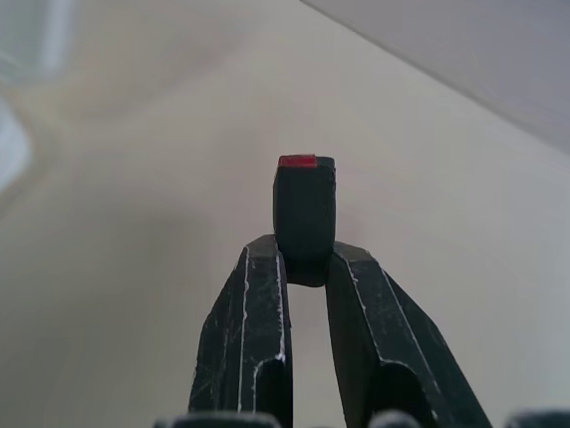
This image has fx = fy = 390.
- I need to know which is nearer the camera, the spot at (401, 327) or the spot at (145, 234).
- The spot at (401, 327)
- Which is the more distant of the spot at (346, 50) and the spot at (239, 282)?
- The spot at (346, 50)
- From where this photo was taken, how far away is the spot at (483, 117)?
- About 178 mm
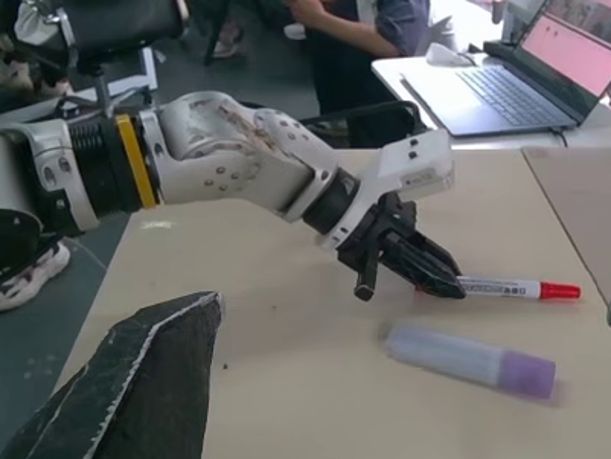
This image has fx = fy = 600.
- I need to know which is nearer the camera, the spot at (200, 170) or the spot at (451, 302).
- The spot at (200, 170)
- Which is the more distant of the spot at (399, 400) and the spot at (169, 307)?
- The spot at (399, 400)
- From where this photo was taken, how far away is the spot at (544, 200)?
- About 558 mm
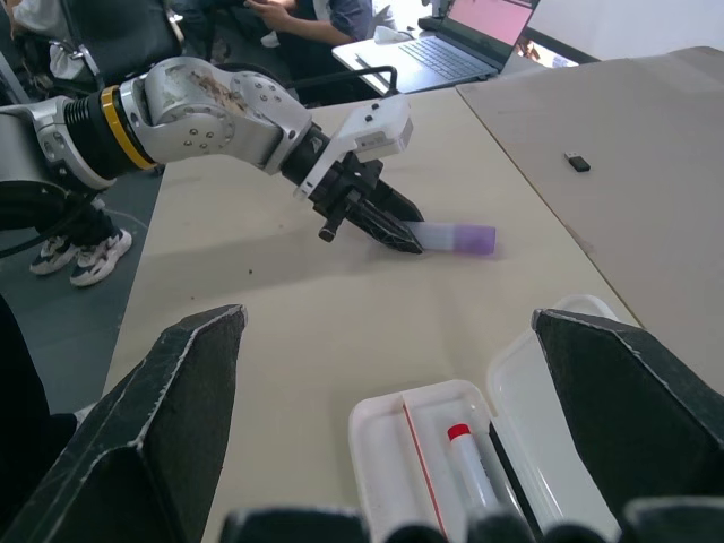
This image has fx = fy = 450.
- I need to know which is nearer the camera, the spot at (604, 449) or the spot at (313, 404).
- The spot at (604, 449)
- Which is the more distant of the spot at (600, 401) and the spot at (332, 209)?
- The spot at (332, 209)
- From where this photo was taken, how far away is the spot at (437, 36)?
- About 1187 mm
